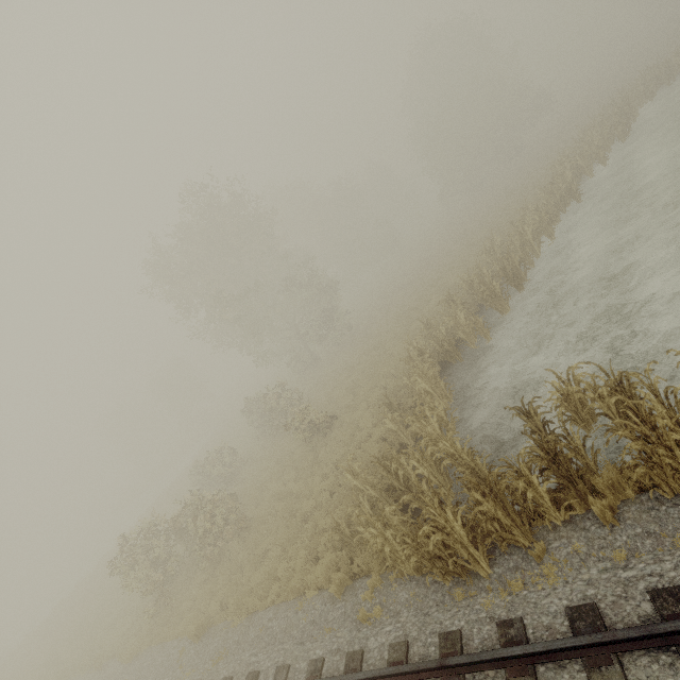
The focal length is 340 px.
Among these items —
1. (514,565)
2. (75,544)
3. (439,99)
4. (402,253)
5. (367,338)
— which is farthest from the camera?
(75,544)

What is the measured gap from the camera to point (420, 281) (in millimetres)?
27781

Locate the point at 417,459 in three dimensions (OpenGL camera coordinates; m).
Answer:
(1.88, -2.92, -8.31)

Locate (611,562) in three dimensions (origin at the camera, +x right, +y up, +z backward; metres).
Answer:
(3.94, -3.23, -4.93)

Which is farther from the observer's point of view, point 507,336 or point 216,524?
point 216,524

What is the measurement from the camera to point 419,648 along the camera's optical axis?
571 cm

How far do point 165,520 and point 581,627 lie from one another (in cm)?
1577

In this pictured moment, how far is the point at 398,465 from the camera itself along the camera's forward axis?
8.71 metres

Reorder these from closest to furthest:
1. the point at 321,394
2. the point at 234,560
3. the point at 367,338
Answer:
the point at 234,560 < the point at 321,394 < the point at 367,338

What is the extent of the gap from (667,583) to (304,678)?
657 centimetres

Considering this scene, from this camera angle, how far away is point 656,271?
10258 millimetres

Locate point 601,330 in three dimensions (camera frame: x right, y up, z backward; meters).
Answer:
(7.58, 0.26, -9.84)

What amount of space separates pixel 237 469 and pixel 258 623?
46.3 feet

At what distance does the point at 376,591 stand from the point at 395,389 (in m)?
8.50

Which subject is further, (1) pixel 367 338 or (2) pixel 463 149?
(2) pixel 463 149

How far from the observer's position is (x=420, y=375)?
1162 centimetres

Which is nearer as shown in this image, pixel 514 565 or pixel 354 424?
pixel 514 565

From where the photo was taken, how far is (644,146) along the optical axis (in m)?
18.6

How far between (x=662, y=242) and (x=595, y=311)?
134 inches
